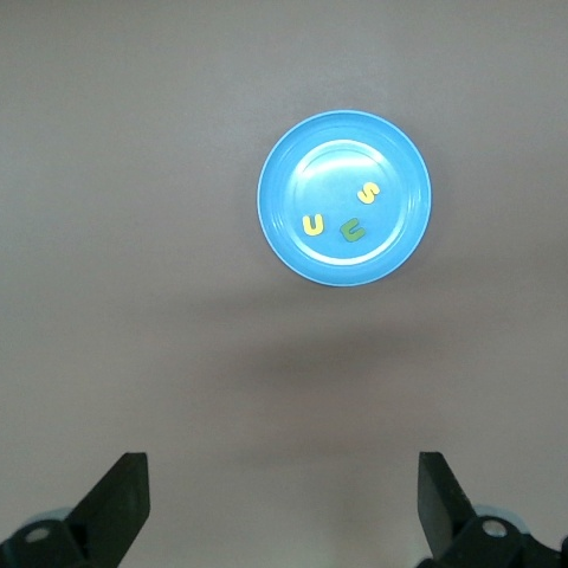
Input: Where does the round mid-blue plate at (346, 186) sit laterally compared with the fingertips?
Output: 4.7 centimetres right.
Input: In the wrist-mounted camera's frame, is an up or a down shift needed to point at the round mid-blue plate?
Output: Up.
Input: How far forward is the round mid-blue plate, measured from the fingertips along where the gripper points?
Output: 38.6 centimetres.
